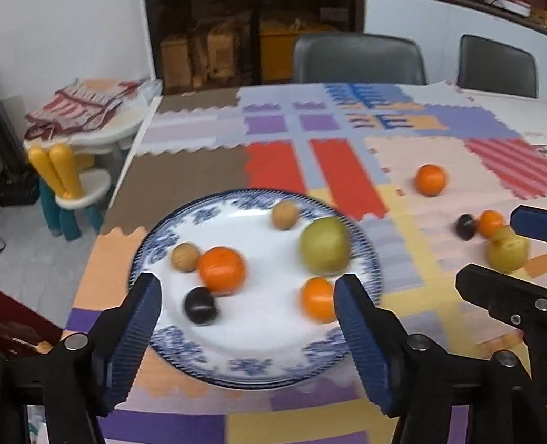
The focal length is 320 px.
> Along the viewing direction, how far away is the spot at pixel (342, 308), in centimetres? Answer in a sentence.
The spot at pixel (342, 308) has a depth from the camera of 11.3 cm.
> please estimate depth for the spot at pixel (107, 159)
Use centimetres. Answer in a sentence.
The spot at pixel (107, 159) lies at roughly 121.8 cm from the camera.
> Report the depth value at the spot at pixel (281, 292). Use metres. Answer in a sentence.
The range from the camera to the spot at pixel (281, 292) is 0.267 m.
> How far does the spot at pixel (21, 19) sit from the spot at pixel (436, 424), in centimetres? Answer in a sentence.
The estimated distance from the spot at pixel (21, 19) to the spot at pixel (436, 424) is 194.2 cm.
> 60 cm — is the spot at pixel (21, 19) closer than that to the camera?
No
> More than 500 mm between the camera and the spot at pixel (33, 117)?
Yes
